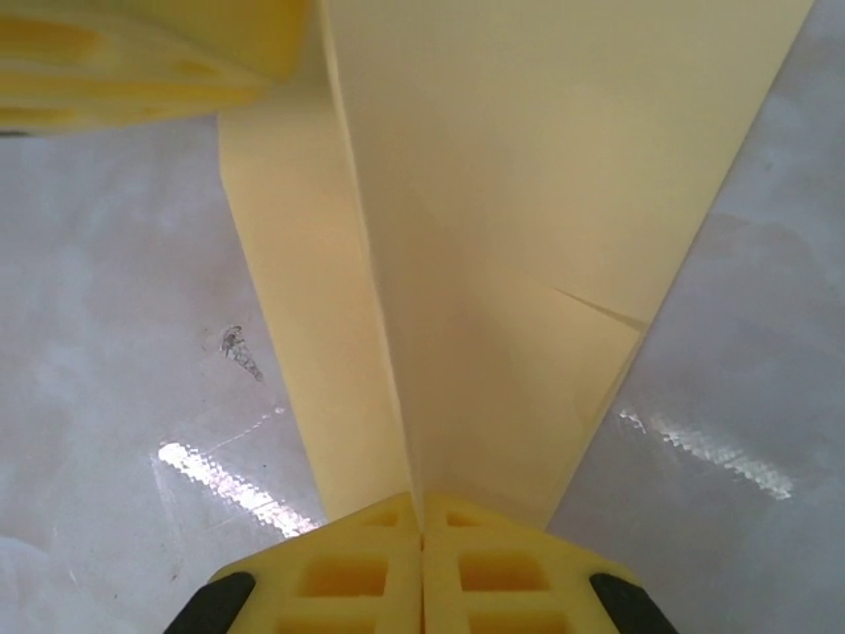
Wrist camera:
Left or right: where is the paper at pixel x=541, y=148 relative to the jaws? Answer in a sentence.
I'm going with right.
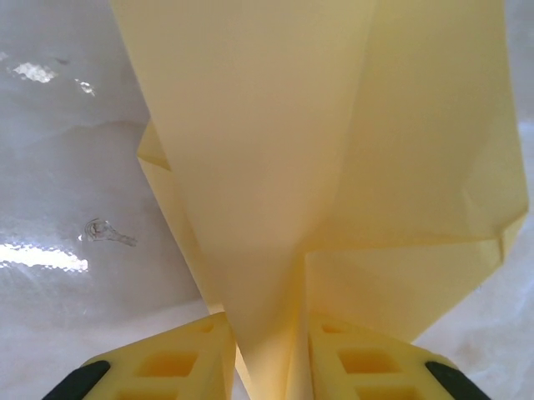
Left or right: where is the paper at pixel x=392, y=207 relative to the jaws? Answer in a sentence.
I'm going with right.
